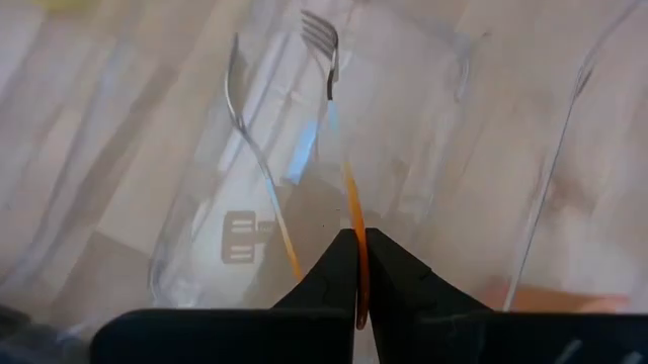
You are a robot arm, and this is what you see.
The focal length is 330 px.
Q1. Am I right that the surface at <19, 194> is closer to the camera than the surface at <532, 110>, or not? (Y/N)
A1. Y

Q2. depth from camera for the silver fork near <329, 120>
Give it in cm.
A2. The camera is 20.4 centimeters from the silver fork near <329, 120>.

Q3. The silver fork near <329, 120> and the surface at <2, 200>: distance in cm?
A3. Straight line: 19.3 centimeters.

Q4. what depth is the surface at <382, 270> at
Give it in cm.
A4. Depth: 7.7 centimeters.

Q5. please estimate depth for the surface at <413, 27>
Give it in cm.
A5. The camera is 21.1 centimeters from the surface at <413, 27>.

